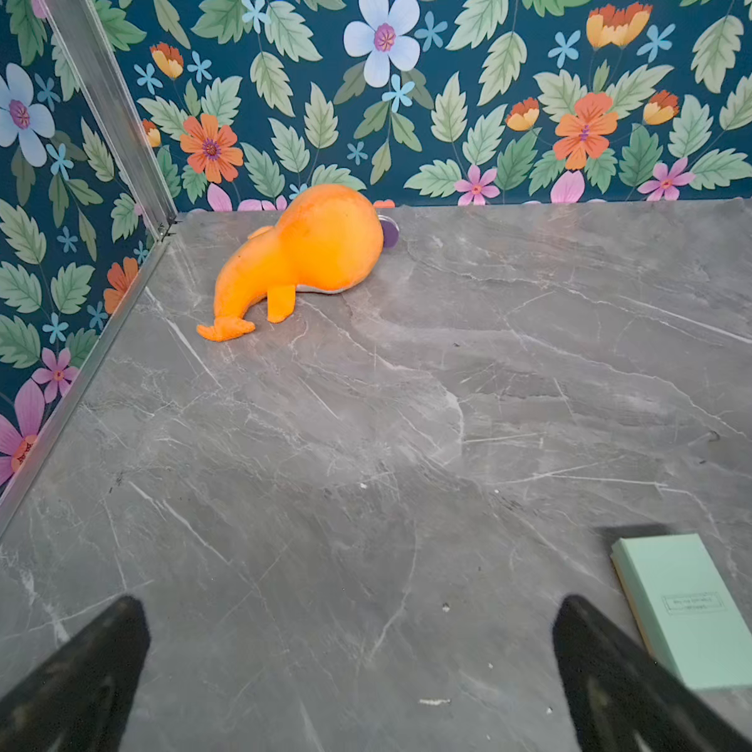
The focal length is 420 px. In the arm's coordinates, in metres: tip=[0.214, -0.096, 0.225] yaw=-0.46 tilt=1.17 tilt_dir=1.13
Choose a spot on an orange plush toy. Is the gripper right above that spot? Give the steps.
Orange plush toy: pixel (316, 254)
Going straight down, the gripper lands at: (378, 709)
Gap right in the picture ~ -0.050 m
Gap up in the picture ~ 0.350 m
Picture right, in the arm's axes = (cos(yaw), sin(yaw)) = (cos(-0.46), sin(-0.46)) = (0.896, -0.444)
Picture up, in the arm's axes = (-sin(yaw), cos(yaw)) = (0.444, 0.896)
Move = gap right * picture right + gap up * picture up = -0.050 * (0.896, -0.444) + 0.350 * (0.444, 0.896) = (0.111, 0.336) m
New position = tip + move = (0.214, -0.096) + (0.111, 0.336) = (0.325, 0.240) m
Distance to move = sqrt(0.111**2 + 0.336**2) = 0.354 m
Lined up (within 0.02 m)? 0.354 >= 0.02, so no
